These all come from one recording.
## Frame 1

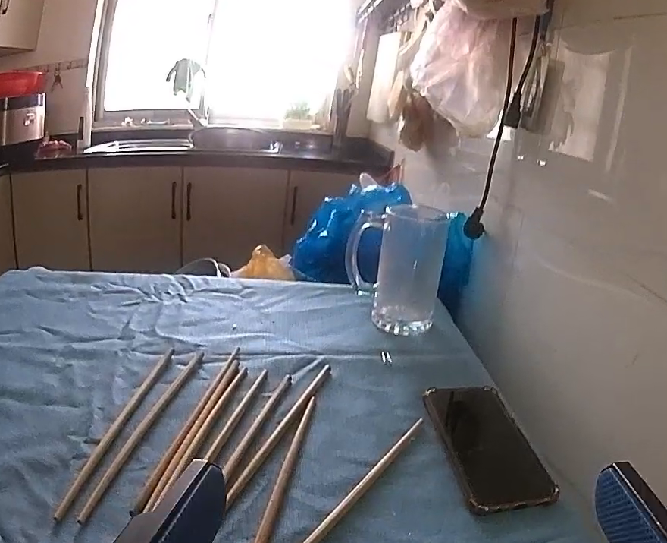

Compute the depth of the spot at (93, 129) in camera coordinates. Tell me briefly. Somewhere near 1906 mm.
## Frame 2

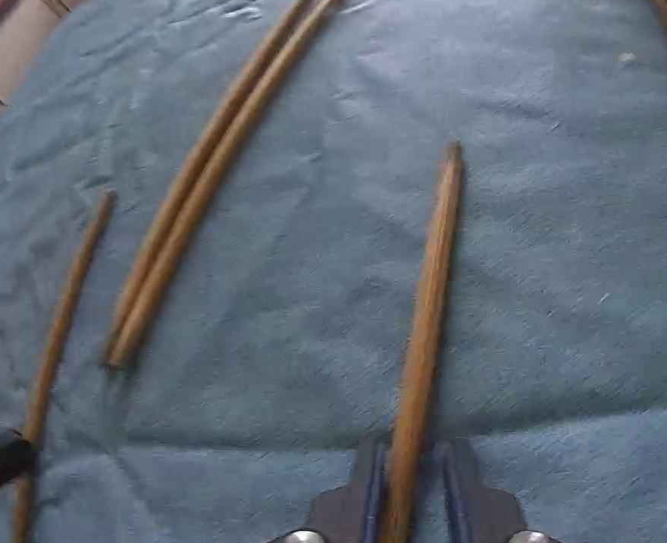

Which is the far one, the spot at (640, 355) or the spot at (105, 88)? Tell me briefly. The spot at (105, 88) is deeper.
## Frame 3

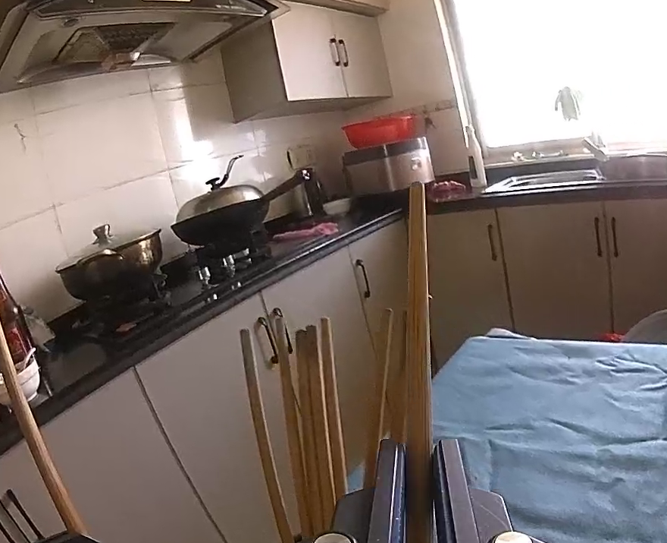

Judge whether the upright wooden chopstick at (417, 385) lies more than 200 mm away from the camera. No.
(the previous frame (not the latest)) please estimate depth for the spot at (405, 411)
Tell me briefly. About 127 mm.
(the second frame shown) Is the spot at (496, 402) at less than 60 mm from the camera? No.
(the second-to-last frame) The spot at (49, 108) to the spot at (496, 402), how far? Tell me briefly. Close to 432 mm.
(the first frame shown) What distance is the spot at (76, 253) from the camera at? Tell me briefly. The depth is 1570 mm.
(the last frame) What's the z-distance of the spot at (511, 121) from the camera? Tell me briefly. Roughly 1989 mm from the viewpoint.
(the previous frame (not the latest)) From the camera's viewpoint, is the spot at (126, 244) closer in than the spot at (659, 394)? No.
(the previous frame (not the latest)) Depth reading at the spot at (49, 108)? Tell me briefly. The depth is 353 mm.
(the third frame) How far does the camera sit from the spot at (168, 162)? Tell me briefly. About 1571 mm from the camera.
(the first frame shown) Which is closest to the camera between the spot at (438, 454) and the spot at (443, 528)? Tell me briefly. The spot at (443, 528), it seems.
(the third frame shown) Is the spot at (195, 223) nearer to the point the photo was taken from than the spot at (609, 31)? Yes.
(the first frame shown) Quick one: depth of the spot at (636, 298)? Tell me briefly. Approximately 403 mm.
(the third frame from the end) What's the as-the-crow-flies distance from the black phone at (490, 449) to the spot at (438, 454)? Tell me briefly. The distance is about 46 mm.
